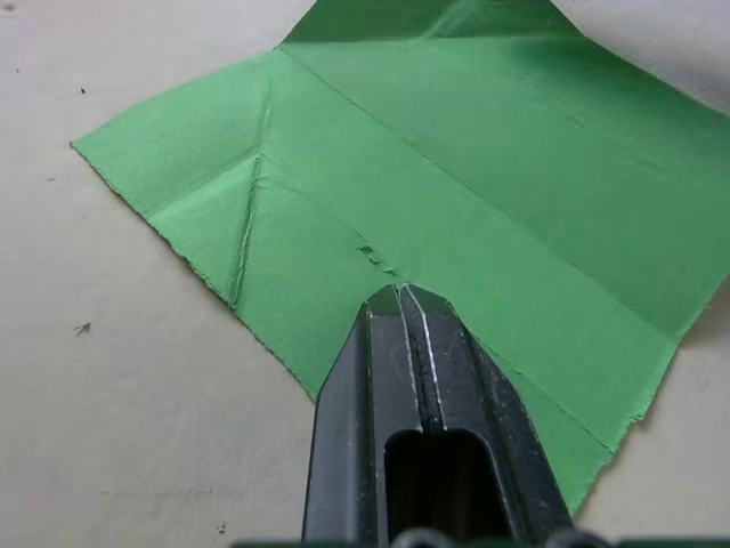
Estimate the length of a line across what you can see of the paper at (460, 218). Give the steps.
Actual size ~ 14.7 cm
Opposite edges: (227, 69), (671, 354)
Apparent size = sqrt((671 - 227)**2 + (354 - 69)**2) = 528 px
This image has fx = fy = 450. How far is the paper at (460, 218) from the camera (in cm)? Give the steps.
Depth = focal length * actual size / apparent size = 450 * 14.7 / 528 = 12.5 cm
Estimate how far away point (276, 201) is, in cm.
11.4
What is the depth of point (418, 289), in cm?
9.7
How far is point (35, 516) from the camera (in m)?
0.077
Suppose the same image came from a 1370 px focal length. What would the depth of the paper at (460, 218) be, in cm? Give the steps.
Depth = focal length * actual size / apparent size = 1370 * 14.7 / 528 = 38.1 cm
